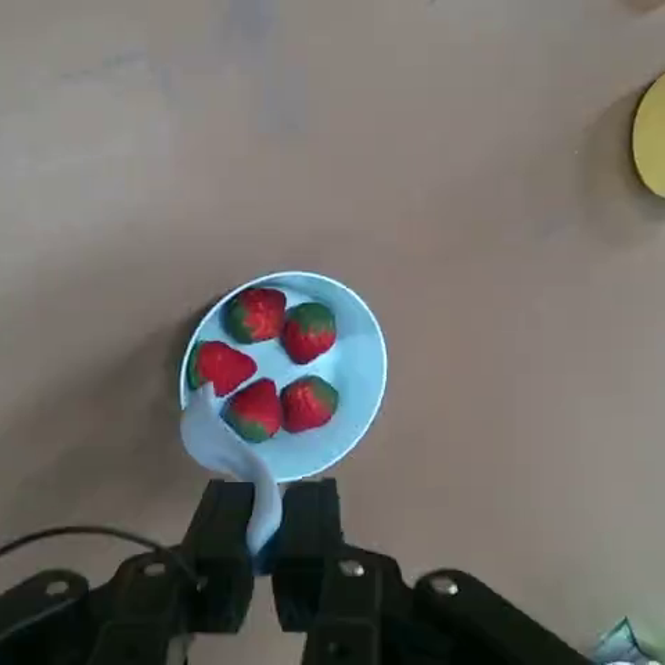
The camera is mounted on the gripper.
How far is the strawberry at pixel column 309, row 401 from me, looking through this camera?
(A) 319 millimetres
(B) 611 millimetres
A

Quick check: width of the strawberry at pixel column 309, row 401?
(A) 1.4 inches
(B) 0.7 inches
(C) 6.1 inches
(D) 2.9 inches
A

